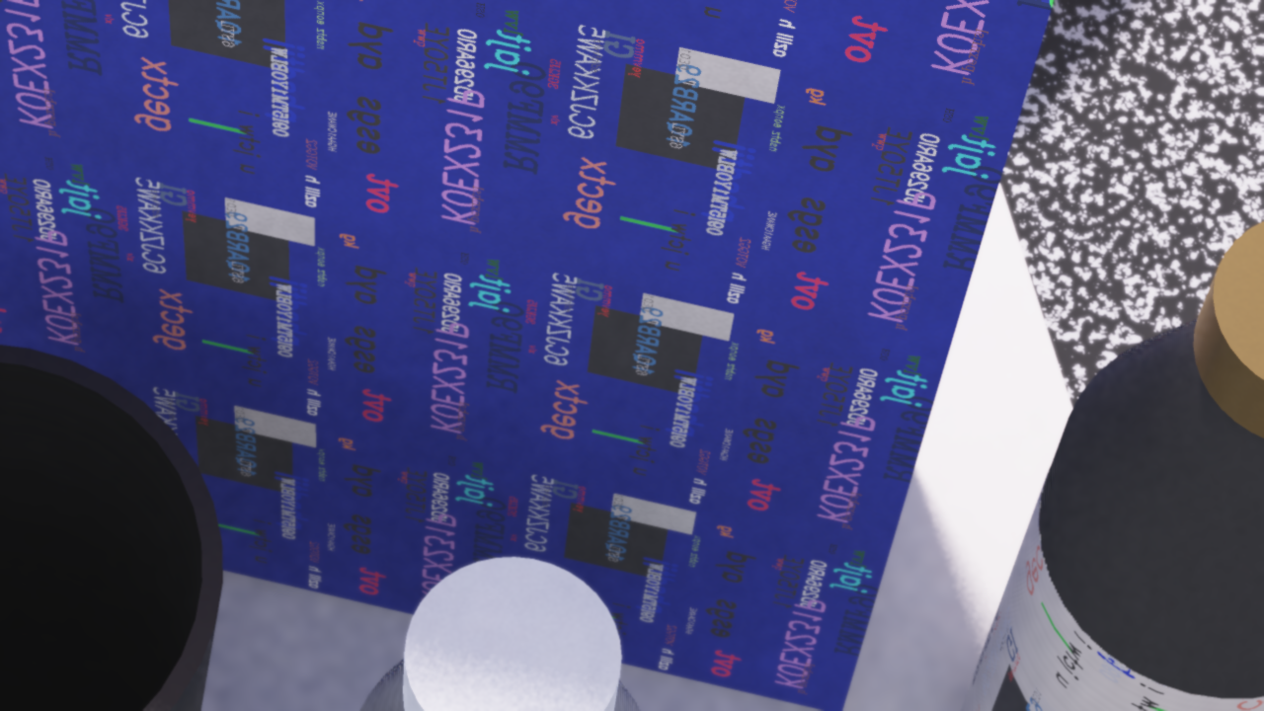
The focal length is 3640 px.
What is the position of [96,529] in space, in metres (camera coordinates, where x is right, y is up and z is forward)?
(-0.084, -0.027, 0.568)

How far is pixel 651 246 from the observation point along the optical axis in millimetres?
526

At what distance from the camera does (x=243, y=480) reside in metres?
0.618

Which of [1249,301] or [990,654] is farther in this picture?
[990,654]

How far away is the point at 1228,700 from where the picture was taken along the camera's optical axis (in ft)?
1.772

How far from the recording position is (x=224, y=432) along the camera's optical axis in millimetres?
604

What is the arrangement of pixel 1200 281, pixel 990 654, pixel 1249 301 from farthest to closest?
pixel 1200 281
pixel 990 654
pixel 1249 301

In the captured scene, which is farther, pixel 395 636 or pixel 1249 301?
pixel 395 636

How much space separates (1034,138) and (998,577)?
0.319 ft

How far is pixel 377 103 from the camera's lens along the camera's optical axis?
0.510 metres

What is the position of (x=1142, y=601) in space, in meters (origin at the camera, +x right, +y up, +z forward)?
(0.074, -0.036, 0.526)

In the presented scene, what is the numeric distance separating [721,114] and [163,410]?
147 millimetres

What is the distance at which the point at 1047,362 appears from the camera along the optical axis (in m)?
0.684

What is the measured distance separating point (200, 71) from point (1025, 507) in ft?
0.708

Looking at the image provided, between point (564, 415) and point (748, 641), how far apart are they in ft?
0.241

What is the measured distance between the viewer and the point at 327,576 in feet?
2.107

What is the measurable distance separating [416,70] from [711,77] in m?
0.043

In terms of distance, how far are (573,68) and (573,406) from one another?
9.2cm

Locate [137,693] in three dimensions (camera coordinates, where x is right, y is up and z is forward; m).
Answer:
(-0.081, -0.055, 0.598)

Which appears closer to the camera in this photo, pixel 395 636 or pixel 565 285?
pixel 565 285

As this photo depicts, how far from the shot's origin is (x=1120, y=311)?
2.274 ft

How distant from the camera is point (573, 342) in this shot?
0.554m

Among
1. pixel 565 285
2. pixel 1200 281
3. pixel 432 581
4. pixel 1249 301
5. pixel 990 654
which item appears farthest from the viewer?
pixel 1200 281
